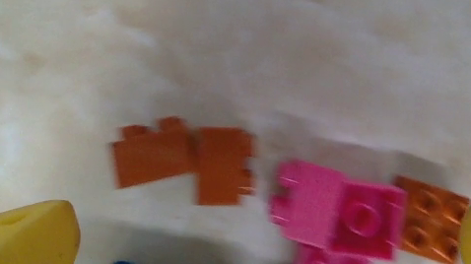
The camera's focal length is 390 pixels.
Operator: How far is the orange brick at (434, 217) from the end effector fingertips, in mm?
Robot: approximately 110 millimeters
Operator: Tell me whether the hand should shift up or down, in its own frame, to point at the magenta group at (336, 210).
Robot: down
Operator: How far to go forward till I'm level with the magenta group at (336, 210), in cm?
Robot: approximately 5.1 centimeters
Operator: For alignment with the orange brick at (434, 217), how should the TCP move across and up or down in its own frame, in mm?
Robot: right by 74 millimeters / down by 57 millimeters
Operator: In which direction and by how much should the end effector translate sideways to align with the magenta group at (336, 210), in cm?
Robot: right by 2.8 centimeters
